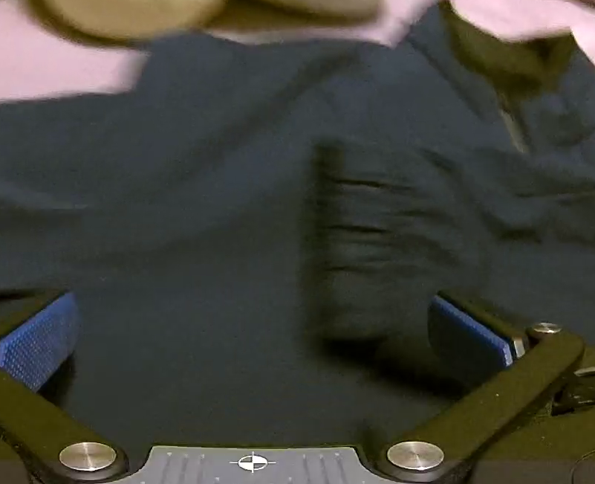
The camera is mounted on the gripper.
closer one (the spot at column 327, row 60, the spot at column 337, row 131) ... The spot at column 337, row 131.
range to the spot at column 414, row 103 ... 0.301 m.
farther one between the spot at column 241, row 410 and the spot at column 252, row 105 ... The spot at column 252, row 105.
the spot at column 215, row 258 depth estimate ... 0.210 m.
